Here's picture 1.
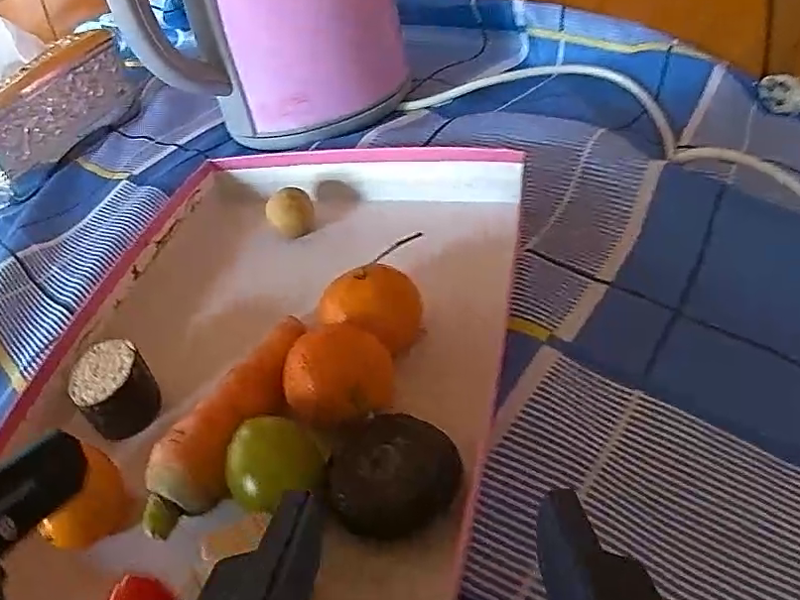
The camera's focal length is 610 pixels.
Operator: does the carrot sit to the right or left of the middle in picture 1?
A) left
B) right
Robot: A) left
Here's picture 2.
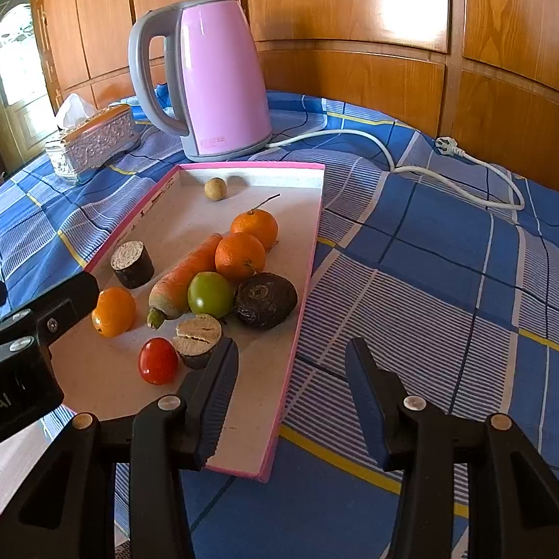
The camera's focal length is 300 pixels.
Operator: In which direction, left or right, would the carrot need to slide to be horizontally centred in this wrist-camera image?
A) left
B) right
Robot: B) right
